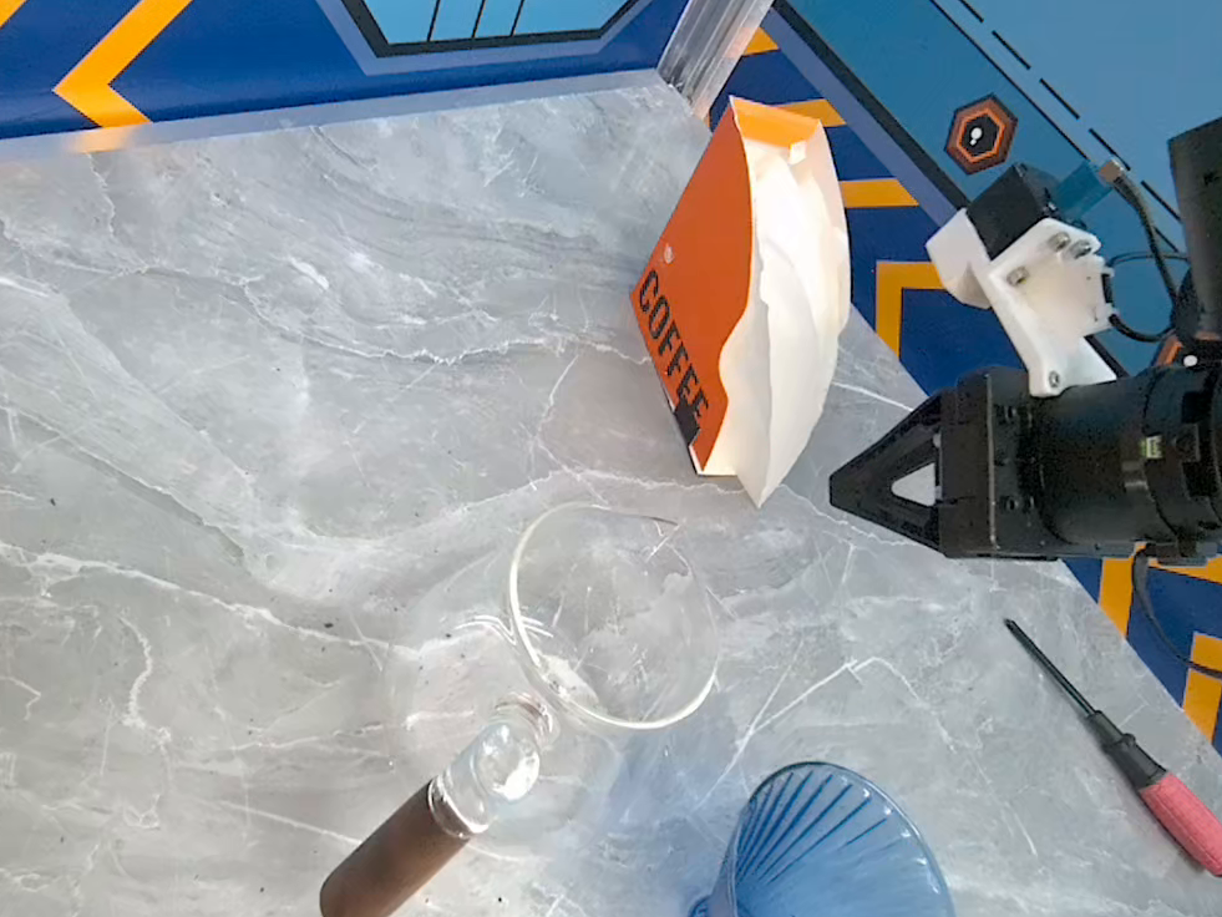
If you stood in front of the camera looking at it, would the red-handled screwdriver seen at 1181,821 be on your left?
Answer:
yes
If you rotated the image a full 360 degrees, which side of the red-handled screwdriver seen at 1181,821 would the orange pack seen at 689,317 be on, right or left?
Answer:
left
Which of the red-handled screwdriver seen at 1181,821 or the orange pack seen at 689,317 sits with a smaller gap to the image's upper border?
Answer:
the orange pack
